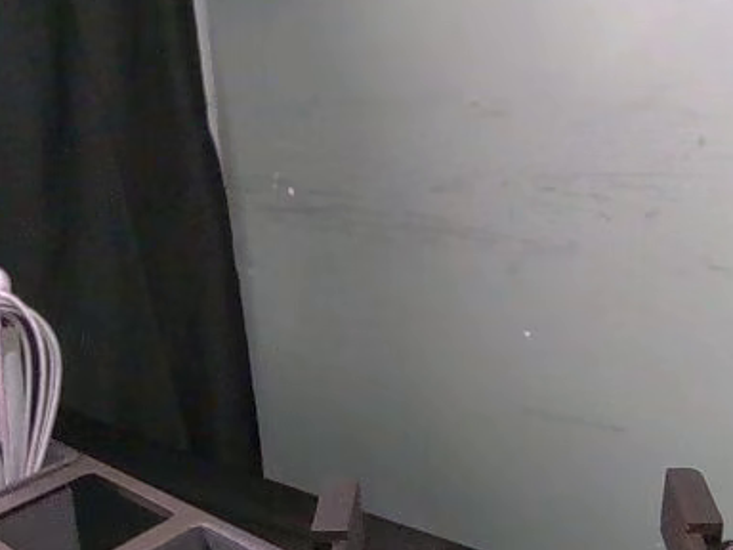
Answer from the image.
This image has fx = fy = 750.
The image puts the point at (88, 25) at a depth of 87.7 centimetres.
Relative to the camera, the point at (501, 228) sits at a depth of 77.8 centimetres.
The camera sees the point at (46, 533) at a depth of 33.4 centimetres.
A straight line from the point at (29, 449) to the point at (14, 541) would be 4.0 centimetres long.
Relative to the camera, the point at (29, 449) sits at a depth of 34.9 centimetres.
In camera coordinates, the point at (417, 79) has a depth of 78.3 centimetres.
